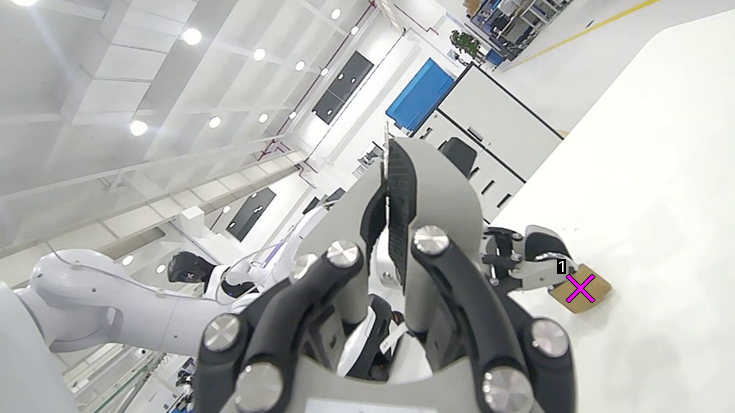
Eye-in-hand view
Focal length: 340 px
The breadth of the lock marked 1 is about 4.4 centimetres.
